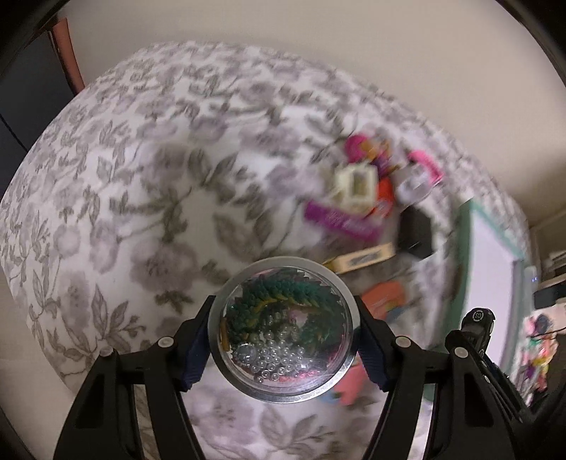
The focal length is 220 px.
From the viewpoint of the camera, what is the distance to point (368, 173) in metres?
0.214

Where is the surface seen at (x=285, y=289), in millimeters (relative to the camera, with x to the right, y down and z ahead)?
(1, 20, 95)

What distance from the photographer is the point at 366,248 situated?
217 millimetres

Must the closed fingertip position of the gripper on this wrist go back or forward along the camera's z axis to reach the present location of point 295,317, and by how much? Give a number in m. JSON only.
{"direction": "back", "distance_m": 0.039}

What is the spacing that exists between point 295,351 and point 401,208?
22.8 cm

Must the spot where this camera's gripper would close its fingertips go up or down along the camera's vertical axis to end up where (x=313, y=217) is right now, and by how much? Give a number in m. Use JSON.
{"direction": "up", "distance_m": 0.060}

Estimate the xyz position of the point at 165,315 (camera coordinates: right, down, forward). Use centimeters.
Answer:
(-10.6, 6.6, 17.1)

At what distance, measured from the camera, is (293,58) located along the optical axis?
1.096 ft

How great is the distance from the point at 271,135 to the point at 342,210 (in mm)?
130

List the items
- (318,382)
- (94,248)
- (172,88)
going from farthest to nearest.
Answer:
(172,88), (94,248), (318,382)

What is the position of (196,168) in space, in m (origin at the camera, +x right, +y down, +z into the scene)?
(-0.096, -0.083, 0.221)

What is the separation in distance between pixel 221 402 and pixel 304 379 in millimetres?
126

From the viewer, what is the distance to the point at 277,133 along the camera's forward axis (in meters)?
0.251

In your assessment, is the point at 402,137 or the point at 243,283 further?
the point at 402,137

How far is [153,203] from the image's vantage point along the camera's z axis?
20.2 cm

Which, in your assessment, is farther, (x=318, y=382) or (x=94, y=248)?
(x=94, y=248)

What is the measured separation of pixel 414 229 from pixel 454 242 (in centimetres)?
11.1

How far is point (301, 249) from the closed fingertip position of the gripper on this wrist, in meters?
0.085

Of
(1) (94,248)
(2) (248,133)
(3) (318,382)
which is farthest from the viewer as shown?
(2) (248,133)

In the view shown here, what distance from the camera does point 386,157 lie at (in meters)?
0.231

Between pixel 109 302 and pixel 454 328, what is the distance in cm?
37.7

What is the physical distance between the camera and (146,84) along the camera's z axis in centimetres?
27.3

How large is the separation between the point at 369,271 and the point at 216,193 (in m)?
0.177

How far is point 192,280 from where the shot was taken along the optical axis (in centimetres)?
18.5

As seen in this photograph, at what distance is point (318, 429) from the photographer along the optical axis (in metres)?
0.153

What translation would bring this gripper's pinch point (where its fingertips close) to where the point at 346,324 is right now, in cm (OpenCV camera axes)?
(3.0, 0.3, -3.8)

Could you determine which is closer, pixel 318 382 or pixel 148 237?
pixel 318 382
